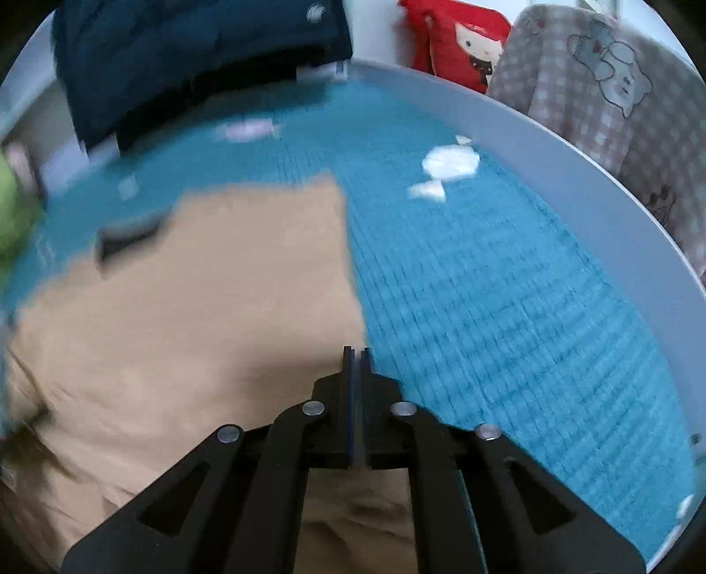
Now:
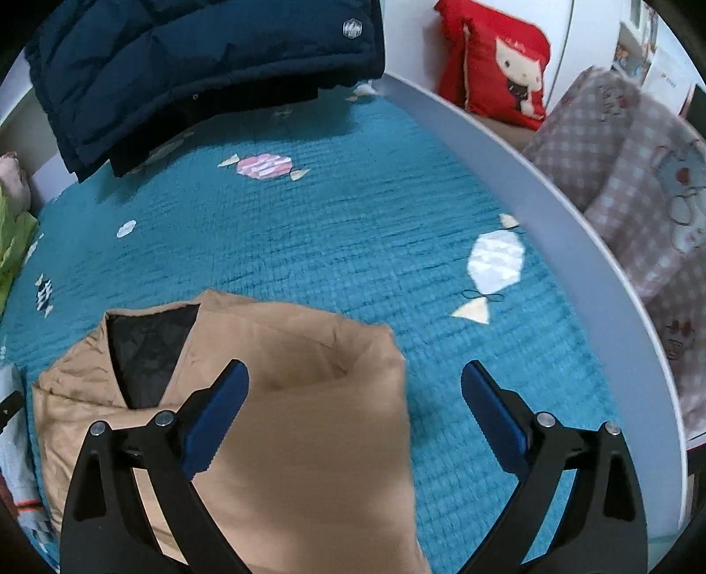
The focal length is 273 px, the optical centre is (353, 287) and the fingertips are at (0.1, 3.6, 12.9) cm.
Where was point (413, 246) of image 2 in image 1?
[374, 157]
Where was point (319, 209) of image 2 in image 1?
[295, 147]
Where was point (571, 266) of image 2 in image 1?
[525, 160]
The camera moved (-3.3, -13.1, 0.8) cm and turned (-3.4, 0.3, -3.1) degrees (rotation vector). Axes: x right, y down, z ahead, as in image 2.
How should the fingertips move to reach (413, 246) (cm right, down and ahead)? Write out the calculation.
Same point in image 1: (374, 157)
Lens distortion: too large to triangulate
Depth ≈ 28.5 cm
Right of the camera ≈ 6.5 cm
Down from the camera ≈ -4.4 cm
From the fingertips = (right, down, depth) - fingertips = (6.5, -4.4, 28.5) - (0.1, 3.6, 12.9) = (6.4, -8.0, 15.6) cm
Is that point where the fingertips would close? no
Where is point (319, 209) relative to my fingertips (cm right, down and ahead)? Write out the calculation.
Same point in image 1: (295, 147)
Lens distortion: too large to triangulate
Depth ≈ 31.9 cm
Right of the camera ≈ -4.1 cm
Down from the camera ≈ -9.5 cm
From the fingertips = (right, down, depth) - fingertips = (-4.1, -9.5, 31.9) - (0.1, 3.6, 12.9) = (-4.2, -13.1, 19.0) cm
Is that point where the fingertips would close? no
